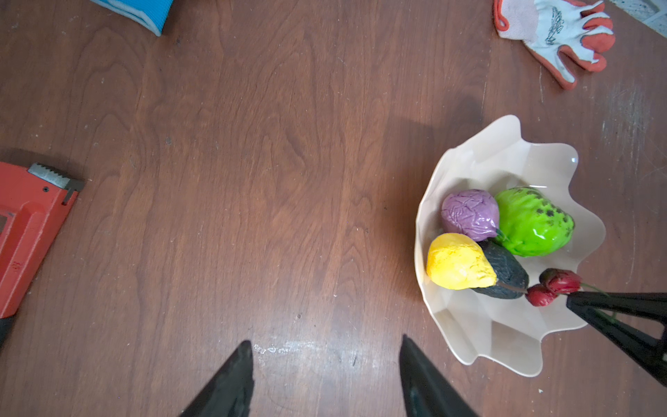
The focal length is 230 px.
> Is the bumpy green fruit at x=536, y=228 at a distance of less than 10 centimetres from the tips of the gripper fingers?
no
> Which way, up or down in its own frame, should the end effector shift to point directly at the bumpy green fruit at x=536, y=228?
down
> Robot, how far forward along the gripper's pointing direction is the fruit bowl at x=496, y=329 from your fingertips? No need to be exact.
approximately 12 centimetres
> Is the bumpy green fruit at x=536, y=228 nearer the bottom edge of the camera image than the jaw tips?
no
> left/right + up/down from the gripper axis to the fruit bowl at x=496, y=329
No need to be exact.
20 centimetres right, 15 centimetres down
